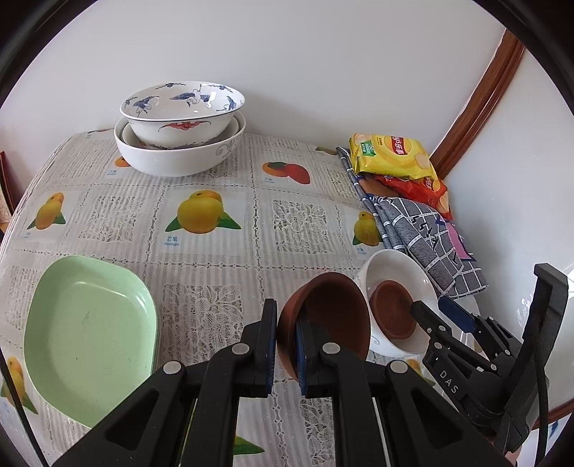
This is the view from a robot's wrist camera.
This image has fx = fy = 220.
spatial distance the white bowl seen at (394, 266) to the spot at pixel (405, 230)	8.1cm.
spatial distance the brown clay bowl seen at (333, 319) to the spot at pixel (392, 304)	12.2cm.
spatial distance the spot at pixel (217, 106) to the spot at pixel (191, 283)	28.3cm.
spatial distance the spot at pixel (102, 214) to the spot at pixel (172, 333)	17.6cm.
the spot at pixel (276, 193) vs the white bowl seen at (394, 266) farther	The spot at pixel (276, 193).
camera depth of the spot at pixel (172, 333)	17.3cm.
